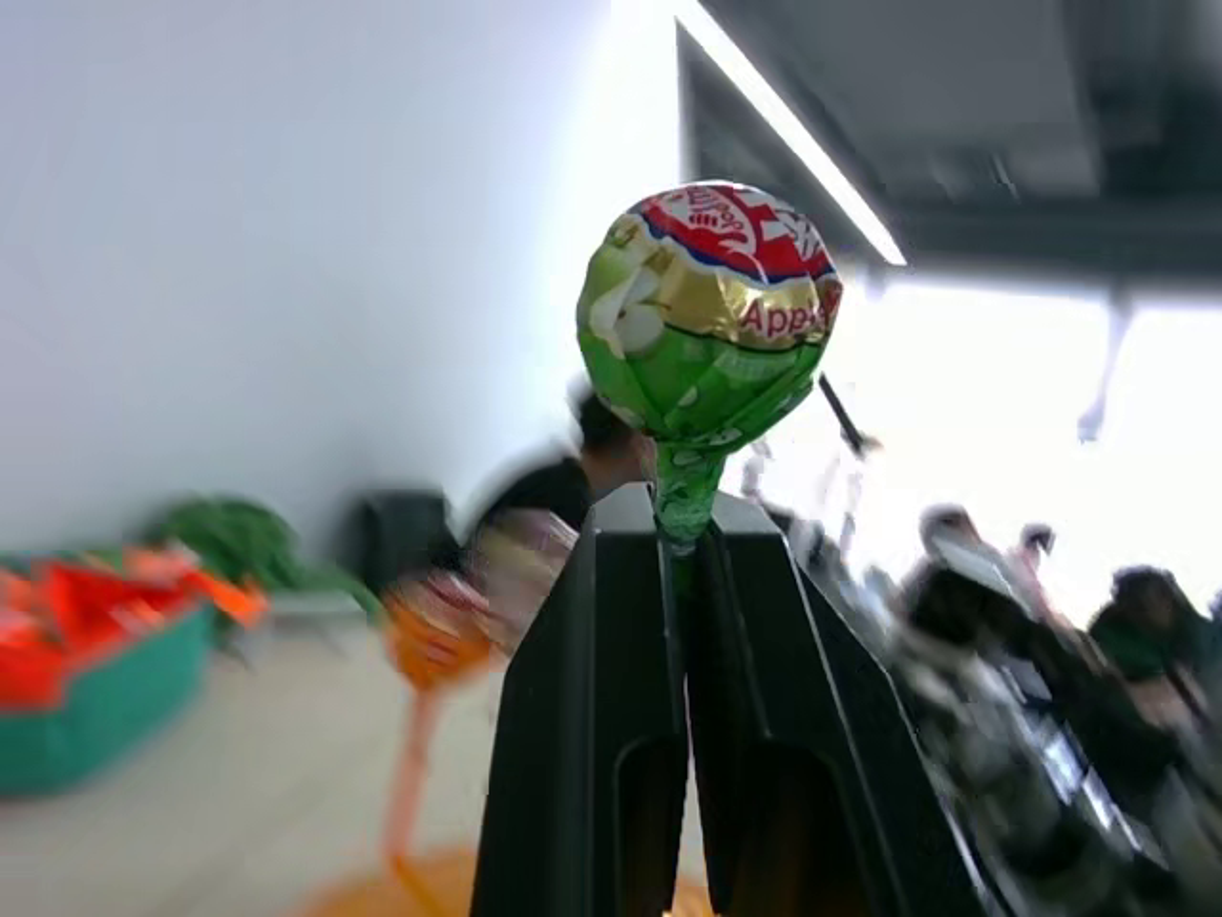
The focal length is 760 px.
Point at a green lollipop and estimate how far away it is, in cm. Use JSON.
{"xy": [709, 314], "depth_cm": 7.0}
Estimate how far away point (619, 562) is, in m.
0.07
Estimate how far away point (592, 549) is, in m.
0.07
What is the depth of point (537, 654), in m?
0.07
